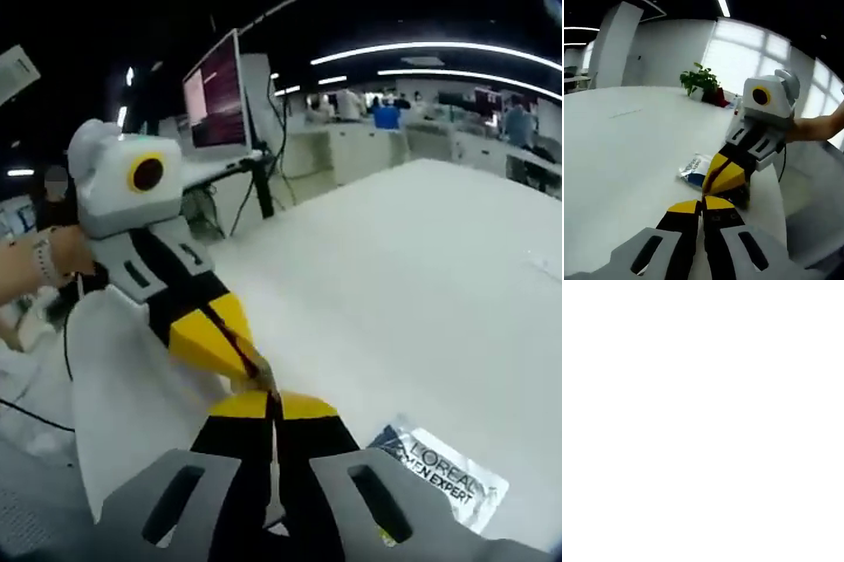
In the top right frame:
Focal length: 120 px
closest to cam between the thin gold-brown sachet @ column 719, row 169 and the white table @ column 593, row 151? Answer: the thin gold-brown sachet
closest to cam between point column 755, row 175 and the potted plant @ column 701, row 79? Answer: point column 755, row 175
closest to cam between point column 735, row 136 and point column 647, row 136? Answer: point column 735, row 136
